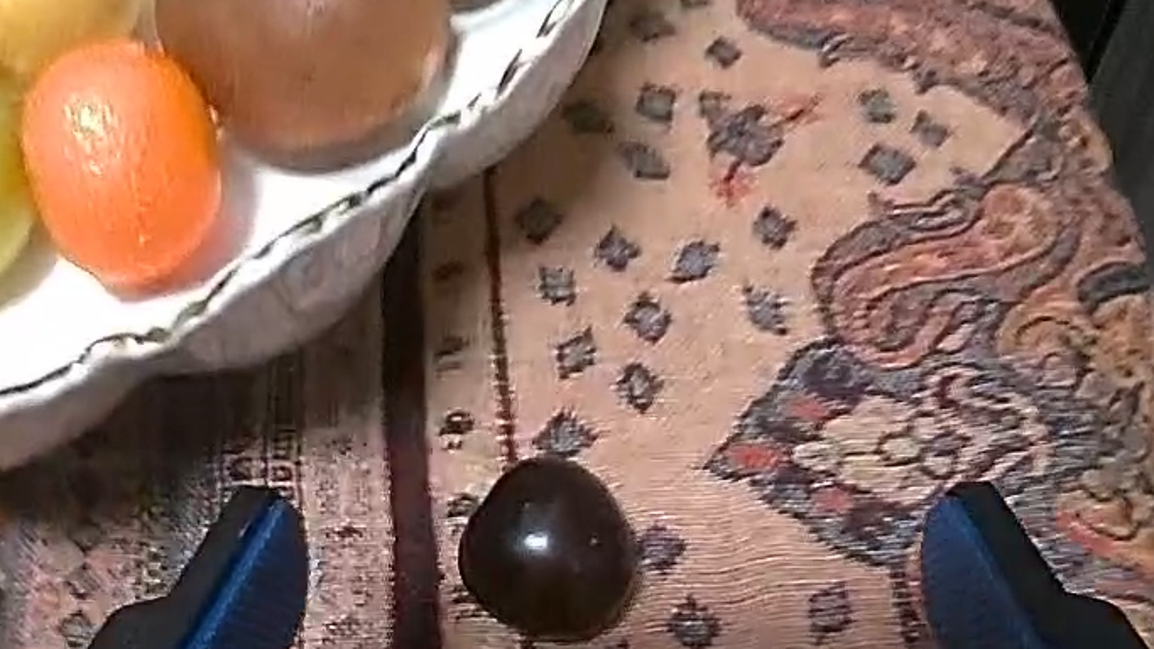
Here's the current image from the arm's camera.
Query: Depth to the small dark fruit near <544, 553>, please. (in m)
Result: 0.155 metres
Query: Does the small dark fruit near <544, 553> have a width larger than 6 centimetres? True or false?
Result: false
